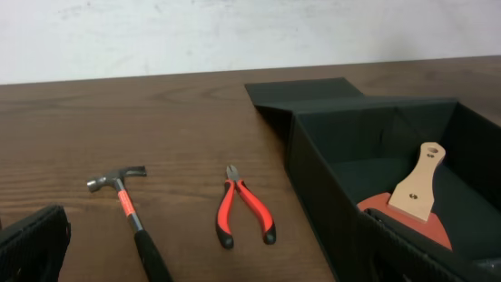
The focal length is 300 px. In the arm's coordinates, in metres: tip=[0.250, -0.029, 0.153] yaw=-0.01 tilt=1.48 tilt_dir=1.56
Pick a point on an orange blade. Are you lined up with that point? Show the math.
Orange blade: pixel (431, 228)
Going straight down, the gripper lands: below the picture
Gap right in the picture ~ 0.195 m
Gap up in the picture ~ 0.109 m
Picture right, in the arm's axes = (cos(yaw), sin(yaw)) = (cos(-0.01), sin(-0.01)) = (1.000, -0.010)
Picture up, in the arm's axes = (-sin(yaw), cos(yaw)) = (0.010, 1.000)
Move = gap right * picture right + gap up * picture up = 0.195 * (1.000, -0.010) + 0.109 * (0.010, 1.000) = (0.196, 0.107) m
Target = tip + move = (0.250, -0.029) + (0.196, 0.107) = (0.446, 0.078) m
Length of the move = sqrt(0.196**2 + 0.107**2) = 0.223 m
Lined up (within 0.02 m)? 0.223 >= 0.02, so no
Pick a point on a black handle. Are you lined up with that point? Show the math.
Black handle: pixel (152, 263)
Going straight down, the gripper lands: below the picture
Gap right in the picture ~ -0.053 m
Gap up in the picture ~ 0.087 m
Picture right, in the arm's axes = (cos(yaw), sin(yaw)) = (cos(-0.01), sin(-0.01)) = (1.000, -0.010)
Picture up, in the arm's axes = (-sin(yaw), cos(yaw)) = (0.010, 1.000)
Move = gap right * picture right + gap up * picture up = -0.053 * (1.000, -0.010) + 0.087 * (0.010, 1.000) = (-0.052, 0.088) m
Target = tip + move = (0.250, -0.029) + (-0.052, 0.088) = (0.198, 0.059) m
Length of the move = sqrt((-0.052)**2 + 0.088**2) = 0.102 m
Lined up (within 0.02 m)? 0.102 >= 0.02, so no
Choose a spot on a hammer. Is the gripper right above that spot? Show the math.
Hammer: pixel (112, 180)
Going straight down, the gripper lands: below the picture
Gap right in the picture ~ -0.117 m
Gap up in the picture ~ 0.190 m
Picture right, in the arm's axes = (cos(yaw), sin(yaw)) = (cos(-0.01), sin(-0.01)) = (1.000, -0.010)
Picture up, in the arm's axes = (-sin(yaw), cos(yaw)) = (0.010, 1.000)
Move = gap right * picture right + gap up * picture up = -0.117 * (1.000, -0.010) + 0.190 * (0.010, 1.000) = (-0.115, 0.191) m
Target = tip + move = (0.250, -0.029) + (-0.115, 0.191) = (0.135, 0.162) m
Length of the move = sqrt((-0.115)**2 + 0.191**2) = 0.223 m
Lined up (within 0.02 m)? 0.223 >= 0.02, so no
